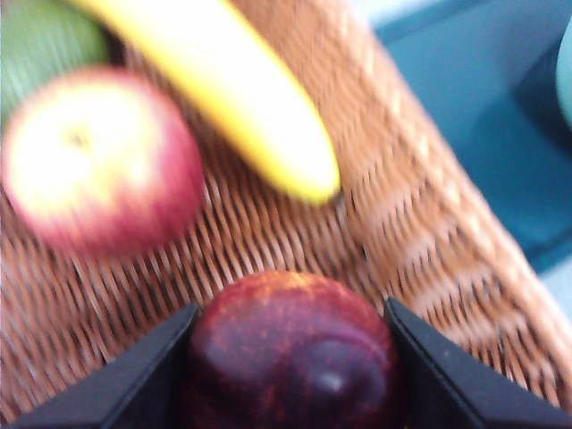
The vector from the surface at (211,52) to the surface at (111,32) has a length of 5.4 centimetres.
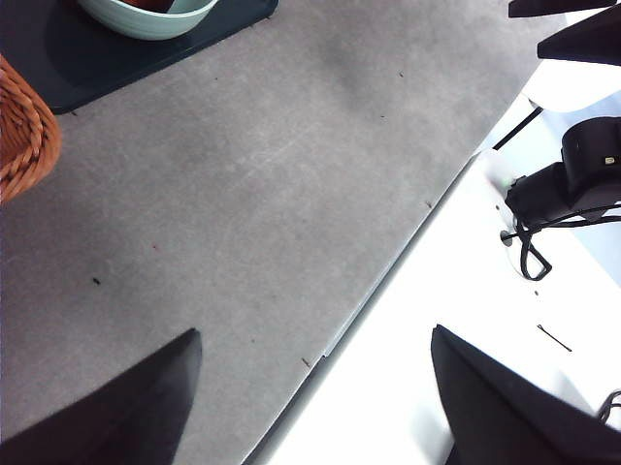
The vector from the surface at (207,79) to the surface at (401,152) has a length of 21.0 centimetres.
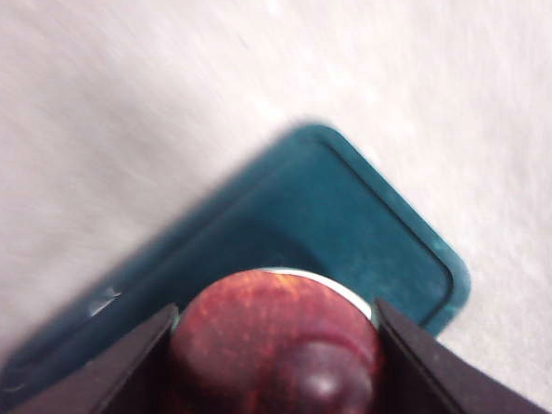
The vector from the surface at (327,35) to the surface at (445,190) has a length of 14.8 centimetres.
